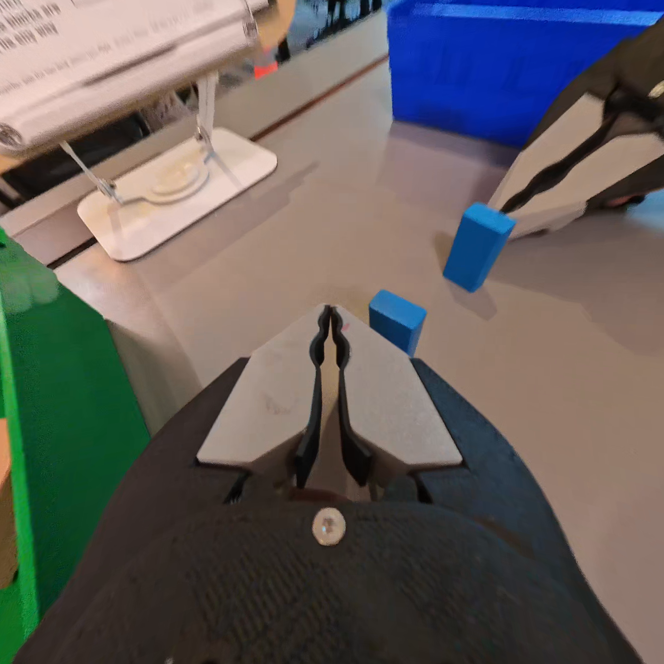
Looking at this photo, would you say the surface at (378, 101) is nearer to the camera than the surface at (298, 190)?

No.

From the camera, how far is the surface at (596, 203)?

About 0.170 m.

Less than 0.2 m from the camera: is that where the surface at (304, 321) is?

Yes.

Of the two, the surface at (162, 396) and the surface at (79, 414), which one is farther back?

The surface at (162, 396).

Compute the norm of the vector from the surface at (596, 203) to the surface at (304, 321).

About 0.196 m.

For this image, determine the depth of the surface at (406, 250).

About 0.253 m.

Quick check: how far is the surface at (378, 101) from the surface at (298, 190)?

About 0.213 m.

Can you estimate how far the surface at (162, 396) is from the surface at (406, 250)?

About 0.236 m.

